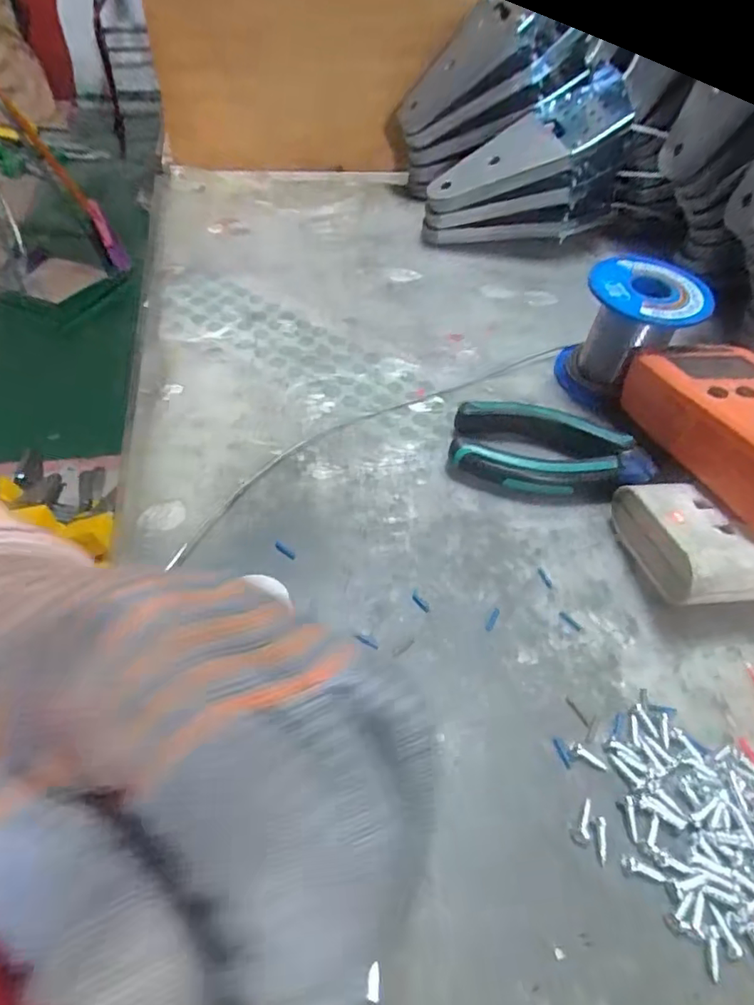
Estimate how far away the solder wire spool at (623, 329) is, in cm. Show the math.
Endpoints: (560, 387), (696, 276)
Actual size ≈ 10.1 cm
Size in pixels = √((696 − 560)² + (387 − 276)²) = 176 px
Focal length ≈ 570 px
Distance from the camera = focal length × actual size ÷ size in pixels = 570 × 10.1 ÷ 176 = 32.7 cm
